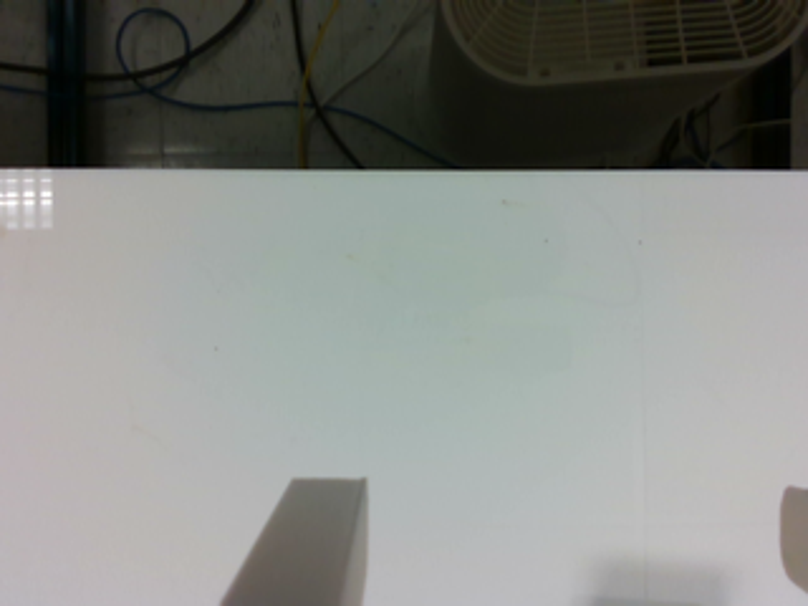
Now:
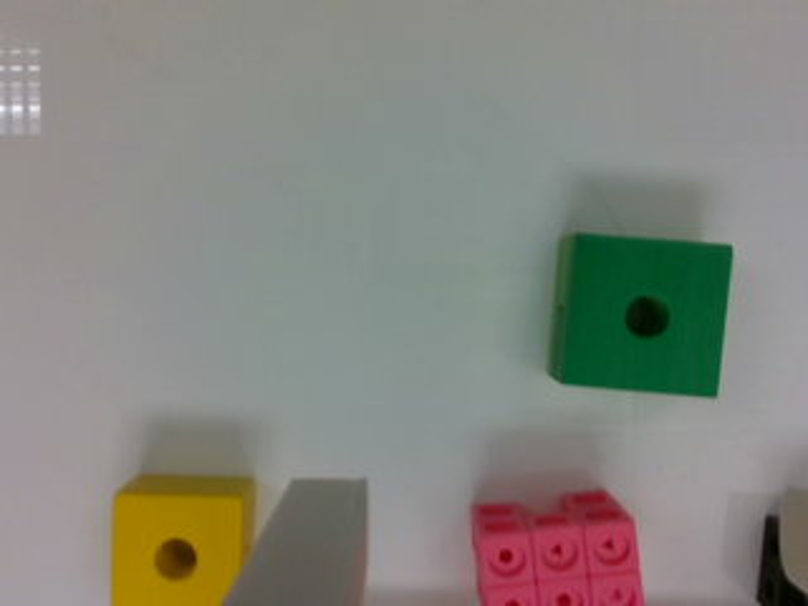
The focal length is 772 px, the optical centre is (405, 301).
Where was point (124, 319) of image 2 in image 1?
out of view
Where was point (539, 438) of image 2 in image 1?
out of view
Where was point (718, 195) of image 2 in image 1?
out of view
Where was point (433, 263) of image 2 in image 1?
out of view
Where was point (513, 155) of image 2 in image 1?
out of view
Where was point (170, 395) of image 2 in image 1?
out of view
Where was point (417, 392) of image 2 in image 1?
out of view
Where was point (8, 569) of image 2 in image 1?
out of view
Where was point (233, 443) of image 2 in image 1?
out of view
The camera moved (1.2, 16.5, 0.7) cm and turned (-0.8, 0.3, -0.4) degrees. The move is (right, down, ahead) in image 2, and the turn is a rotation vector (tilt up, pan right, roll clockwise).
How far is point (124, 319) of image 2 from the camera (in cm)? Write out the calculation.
Same point in image 1: out of view, so can't triangulate
Depth ~ 27.4 cm
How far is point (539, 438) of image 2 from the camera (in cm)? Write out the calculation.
Same point in image 1: out of view, so can't triangulate
Depth ~ 27.4 cm
